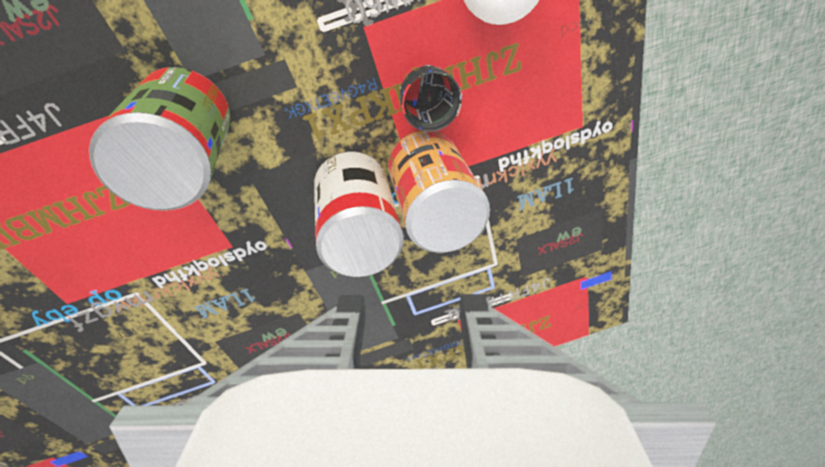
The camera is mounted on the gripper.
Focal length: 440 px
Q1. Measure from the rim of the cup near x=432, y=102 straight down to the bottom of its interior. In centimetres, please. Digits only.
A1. 3.7

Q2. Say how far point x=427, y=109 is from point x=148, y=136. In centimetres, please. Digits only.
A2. 24.0

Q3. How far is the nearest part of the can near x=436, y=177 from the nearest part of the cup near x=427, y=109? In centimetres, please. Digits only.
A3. 1.4

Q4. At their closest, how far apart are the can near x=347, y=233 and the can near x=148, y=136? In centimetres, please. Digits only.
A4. 8.9

